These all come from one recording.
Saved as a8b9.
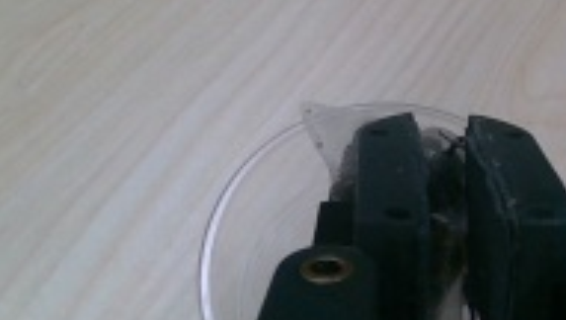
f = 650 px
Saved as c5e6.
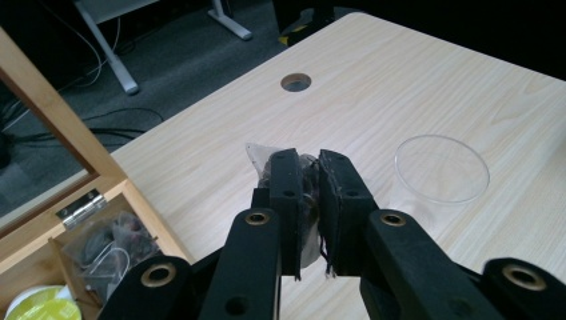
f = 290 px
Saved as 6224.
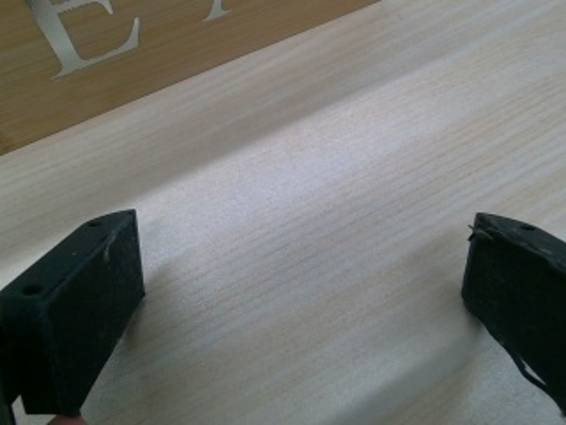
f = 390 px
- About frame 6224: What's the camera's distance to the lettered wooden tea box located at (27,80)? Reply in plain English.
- Around 4.1 in.
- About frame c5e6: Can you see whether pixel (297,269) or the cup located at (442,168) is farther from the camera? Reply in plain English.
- The cup located at (442,168) is deeper.
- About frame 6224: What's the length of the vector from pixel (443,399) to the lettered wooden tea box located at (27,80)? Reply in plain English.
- roughly 5.3 in
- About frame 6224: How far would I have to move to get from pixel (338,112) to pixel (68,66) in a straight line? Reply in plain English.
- roughly 3.3 in
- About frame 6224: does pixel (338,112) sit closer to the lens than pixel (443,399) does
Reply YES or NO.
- NO.
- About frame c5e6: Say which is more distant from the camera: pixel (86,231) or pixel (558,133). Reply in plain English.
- I'd go with pixel (558,133).
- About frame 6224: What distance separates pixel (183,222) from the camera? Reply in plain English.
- Close to 4.2 in.
